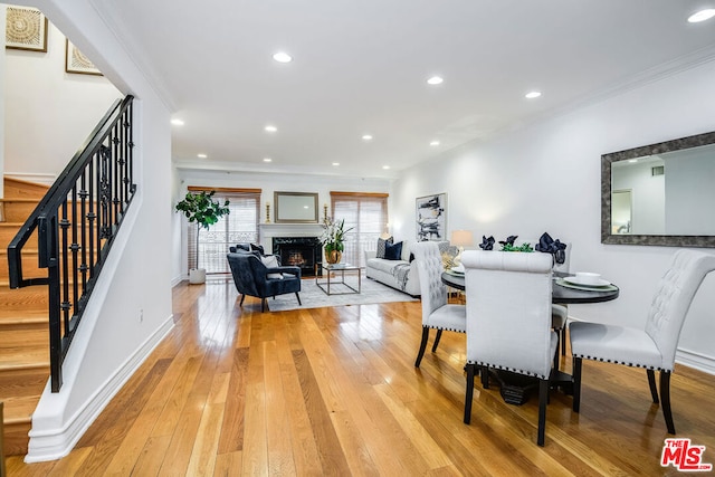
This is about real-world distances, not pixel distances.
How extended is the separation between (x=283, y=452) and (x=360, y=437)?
1.38 feet

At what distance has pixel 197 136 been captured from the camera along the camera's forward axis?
5086 millimetres

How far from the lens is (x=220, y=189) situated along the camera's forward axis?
24.0ft

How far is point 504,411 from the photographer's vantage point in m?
2.03

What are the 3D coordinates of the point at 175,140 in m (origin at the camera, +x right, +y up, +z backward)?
(-3.03, 1.64, -5.29)

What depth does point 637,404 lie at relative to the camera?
6.85 feet

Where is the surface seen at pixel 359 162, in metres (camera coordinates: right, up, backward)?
(0.04, 1.68, -7.01)

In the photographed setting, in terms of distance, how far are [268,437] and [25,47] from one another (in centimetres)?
453

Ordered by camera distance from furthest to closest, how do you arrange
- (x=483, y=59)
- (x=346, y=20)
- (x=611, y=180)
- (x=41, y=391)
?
(x=611, y=180)
(x=483, y=59)
(x=346, y=20)
(x=41, y=391)

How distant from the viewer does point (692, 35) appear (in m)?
2.43

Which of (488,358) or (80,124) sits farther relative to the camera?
(80,124)

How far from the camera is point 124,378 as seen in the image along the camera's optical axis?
2.36 metres

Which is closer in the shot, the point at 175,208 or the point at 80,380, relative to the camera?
the point at 80,380

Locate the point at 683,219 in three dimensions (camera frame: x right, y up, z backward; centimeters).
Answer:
(284, 17, -277)

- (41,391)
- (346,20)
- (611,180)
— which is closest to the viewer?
(41,391)

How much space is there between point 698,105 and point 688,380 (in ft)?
7.48

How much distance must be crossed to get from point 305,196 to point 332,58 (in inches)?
211

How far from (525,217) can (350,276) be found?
14.5 ft

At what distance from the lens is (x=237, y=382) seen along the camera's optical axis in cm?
238

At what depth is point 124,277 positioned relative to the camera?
2410 millimetres

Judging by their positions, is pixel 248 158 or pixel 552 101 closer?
pixel 552 101

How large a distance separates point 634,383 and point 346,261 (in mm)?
6462

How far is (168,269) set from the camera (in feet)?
11.6
